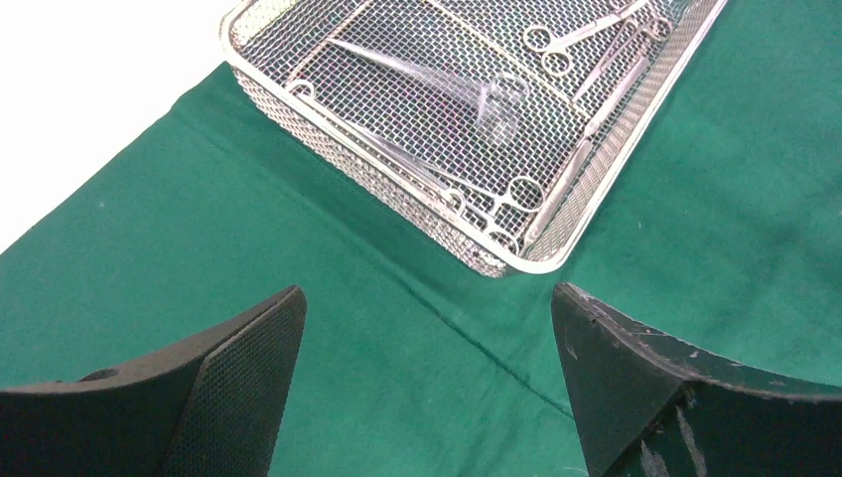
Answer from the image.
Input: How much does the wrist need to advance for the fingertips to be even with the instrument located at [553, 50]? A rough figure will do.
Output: 28 centimeters
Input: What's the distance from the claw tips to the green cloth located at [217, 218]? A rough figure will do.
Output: 20 centimeters
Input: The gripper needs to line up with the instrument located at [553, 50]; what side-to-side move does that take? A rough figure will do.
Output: right 11 centimeters
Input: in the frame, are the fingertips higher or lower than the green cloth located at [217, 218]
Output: lower
